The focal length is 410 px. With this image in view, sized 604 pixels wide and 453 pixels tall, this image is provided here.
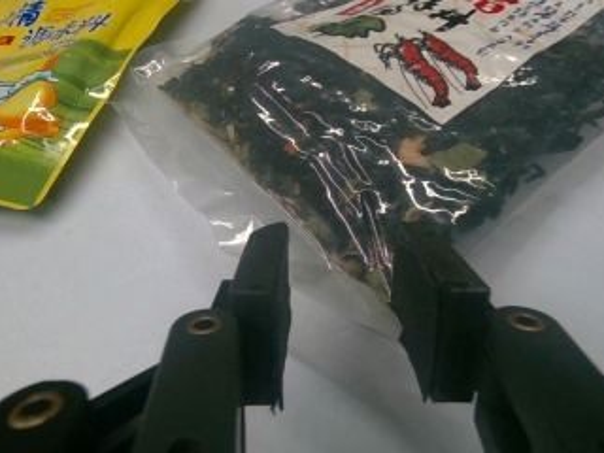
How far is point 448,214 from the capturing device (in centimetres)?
12.2

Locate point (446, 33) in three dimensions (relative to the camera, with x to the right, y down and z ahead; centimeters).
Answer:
(5.8, -7.8, 16.4)

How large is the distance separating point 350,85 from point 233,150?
0.050 meters

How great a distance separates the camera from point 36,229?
6.56 inches

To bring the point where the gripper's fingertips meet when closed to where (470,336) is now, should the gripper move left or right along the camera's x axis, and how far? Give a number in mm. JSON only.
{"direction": "right", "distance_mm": 19}

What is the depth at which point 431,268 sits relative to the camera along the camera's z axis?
7.5cm

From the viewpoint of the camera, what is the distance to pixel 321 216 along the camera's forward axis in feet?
0.427

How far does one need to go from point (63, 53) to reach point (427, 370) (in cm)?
21.7

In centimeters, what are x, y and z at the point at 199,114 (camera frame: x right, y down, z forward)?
(-4.3, -4.7, 17.4)

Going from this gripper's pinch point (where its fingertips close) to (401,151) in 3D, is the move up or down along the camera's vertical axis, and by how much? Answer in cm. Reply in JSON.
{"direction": "up", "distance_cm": 3.1}

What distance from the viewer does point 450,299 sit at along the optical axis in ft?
0.226

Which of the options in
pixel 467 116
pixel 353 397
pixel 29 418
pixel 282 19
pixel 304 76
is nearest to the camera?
pixel 29 418

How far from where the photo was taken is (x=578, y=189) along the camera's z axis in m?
0.149

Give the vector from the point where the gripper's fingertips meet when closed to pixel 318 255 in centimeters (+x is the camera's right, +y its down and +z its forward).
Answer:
(-0.5, 0.4, 3.0)

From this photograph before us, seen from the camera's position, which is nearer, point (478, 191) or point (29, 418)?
point (29, 418)

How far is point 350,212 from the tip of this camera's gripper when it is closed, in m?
0.019

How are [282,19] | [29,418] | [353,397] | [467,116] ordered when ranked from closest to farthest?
[29,418] < [353,397] < [467,116] < [282,19]

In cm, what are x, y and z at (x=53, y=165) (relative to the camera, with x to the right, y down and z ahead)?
(-10.1, -2.5, 16.8)

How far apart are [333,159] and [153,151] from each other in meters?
0.092

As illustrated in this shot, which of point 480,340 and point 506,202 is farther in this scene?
point 506,202

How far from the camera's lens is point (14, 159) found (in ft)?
0.542

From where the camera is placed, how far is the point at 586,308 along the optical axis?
0.124 m

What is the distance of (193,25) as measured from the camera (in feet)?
0.818

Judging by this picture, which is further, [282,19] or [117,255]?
[282,19]

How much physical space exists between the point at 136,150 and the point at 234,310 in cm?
14.2

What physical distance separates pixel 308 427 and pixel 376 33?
150mm

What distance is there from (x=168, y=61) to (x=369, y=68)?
0.124m
